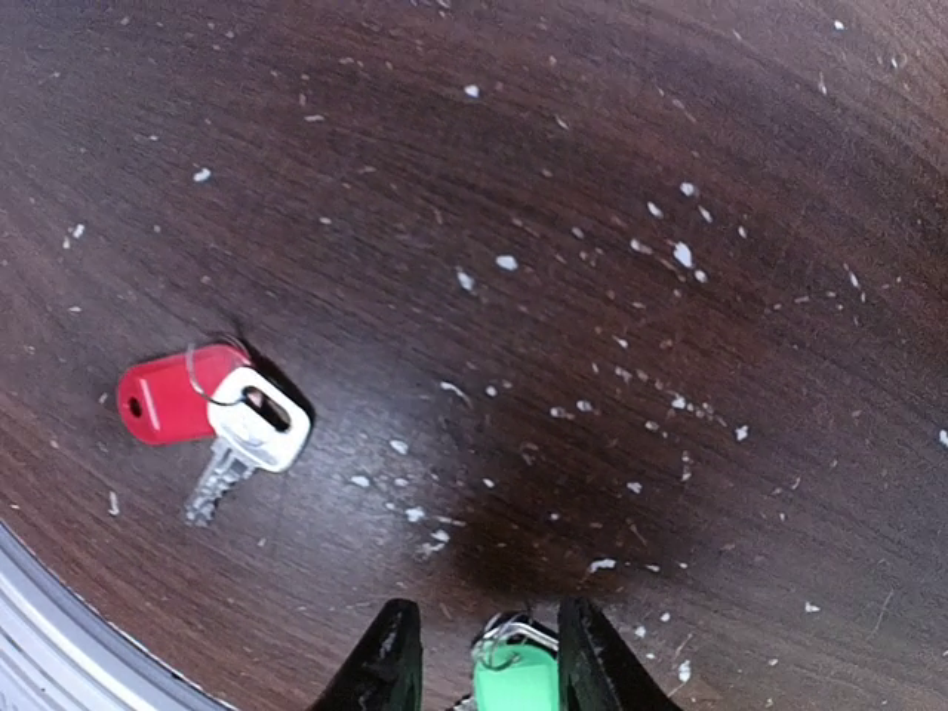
Q: Measuring the red-tagged key located at (x=185, y=397)'s sideways offset from the gripper along the camera's right-to-left axis, is it positive or negative?
A: Positive.
Q: Suppose a hand passes sideways just in front of the lens, blocking the green-tagged key located at (x=519, y=685) earlier than the red-tagged key located at (x=185, y=397). From which side, left or right, did it enter?
A: Right.
Q: If you swept your eyes up from the bottom edge of the picture, which of the red-tagged key located at (x=185, y=397) or the green-tagged key located at (x=519, y=685) would you come to first?
A: The green-tagged key.
Q: If this photo were turned upside down, which would then appear lower in it: the red-tagged key located at (x=185, y=397) or the green-tagged key located at (x=519, y=685)?
A: The red-tagged key.
